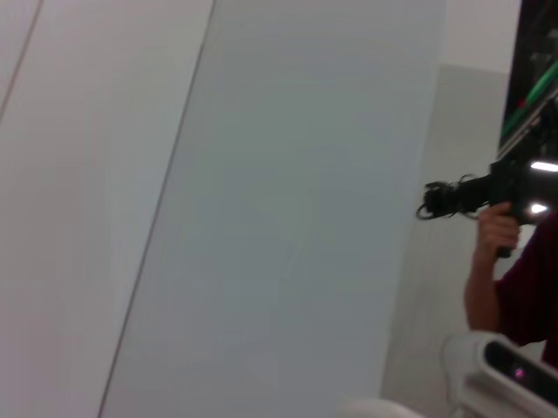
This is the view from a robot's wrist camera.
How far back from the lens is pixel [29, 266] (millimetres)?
Around 529 millimetres.
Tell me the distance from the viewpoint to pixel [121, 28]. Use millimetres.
Depth: 602 millimetres.
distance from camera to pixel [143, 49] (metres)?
0.661 metres from the camera.
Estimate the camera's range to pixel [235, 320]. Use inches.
30.3 inches from the camera.
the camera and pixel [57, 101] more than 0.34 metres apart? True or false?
True
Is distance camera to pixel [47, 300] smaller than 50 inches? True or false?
True
